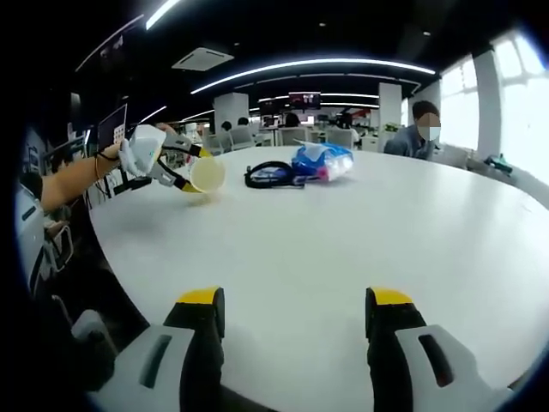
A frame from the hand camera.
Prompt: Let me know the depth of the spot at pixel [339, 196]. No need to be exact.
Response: I'd estimate 14 inches.

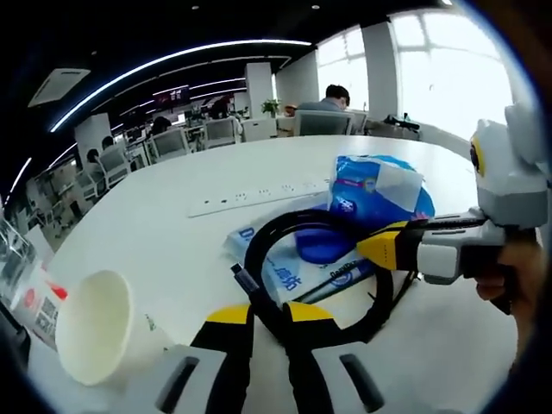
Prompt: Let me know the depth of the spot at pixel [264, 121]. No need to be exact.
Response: I'd estimate 117 inches.

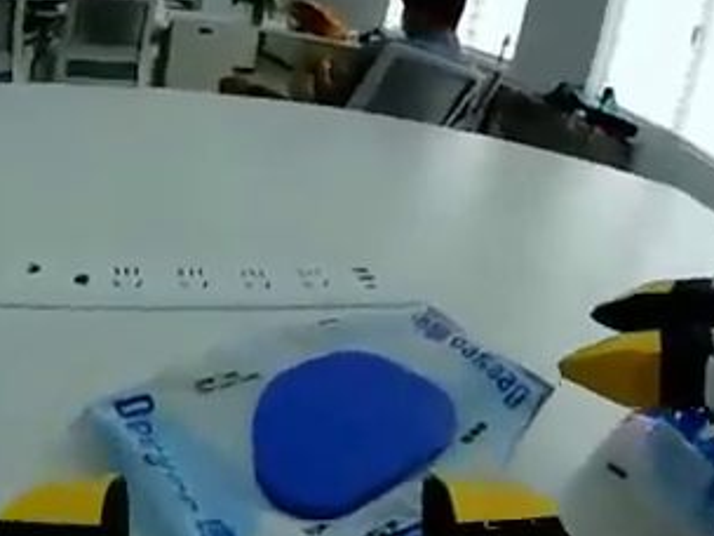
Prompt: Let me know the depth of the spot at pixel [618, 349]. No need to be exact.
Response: I'd estimate 7 inches.

